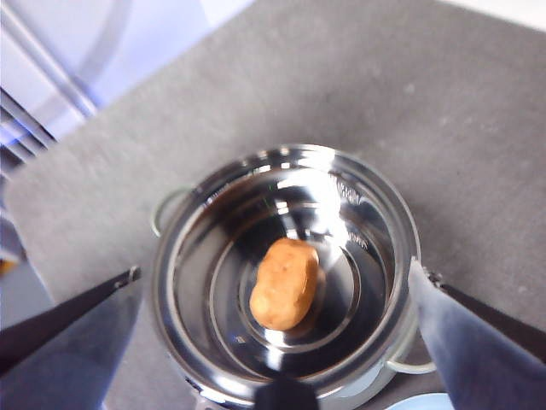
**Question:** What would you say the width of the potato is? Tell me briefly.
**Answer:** Roughly 5.6 cm.

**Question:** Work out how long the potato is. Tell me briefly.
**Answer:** I'd say 8.7 cm.

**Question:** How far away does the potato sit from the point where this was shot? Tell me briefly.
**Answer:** Roughly 35.4 cm from the viewpoint.

